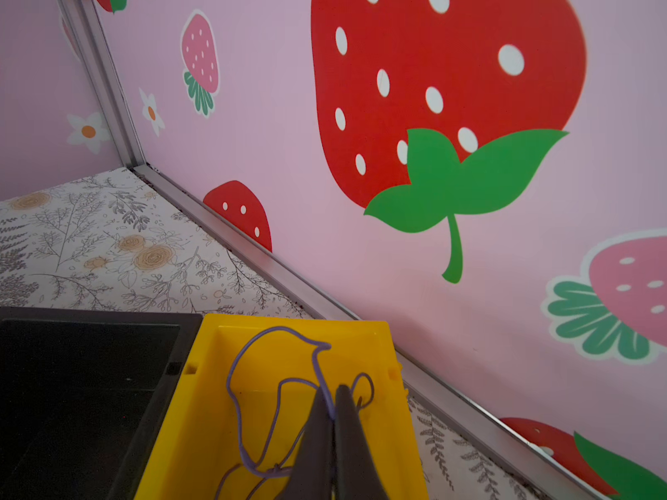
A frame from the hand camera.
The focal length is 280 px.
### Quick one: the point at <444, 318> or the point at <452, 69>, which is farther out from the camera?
The point at <444, 318>.

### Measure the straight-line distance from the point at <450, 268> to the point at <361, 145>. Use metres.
Roughly 0.113 metres.

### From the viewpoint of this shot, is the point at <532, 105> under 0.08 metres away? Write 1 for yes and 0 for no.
0

